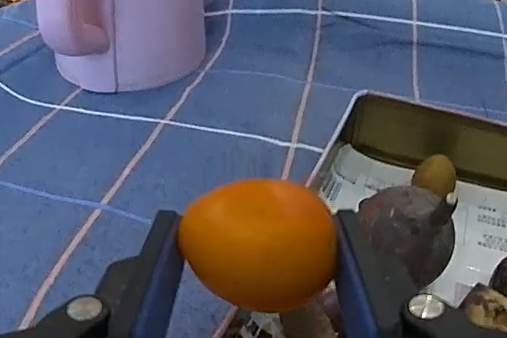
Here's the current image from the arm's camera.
- Looking from the camera, where would a wedge on the orange seen at (258, 241) stop it from drifting sideways into the kiwi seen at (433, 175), right or left?
- right
- Laying a cloth over one half of the frame, left or right, which half leaves the kiwi covered?
- right
- Would an on-camera flash light the kiwi less strongly than the orange seen at (258, 241)?
- yes
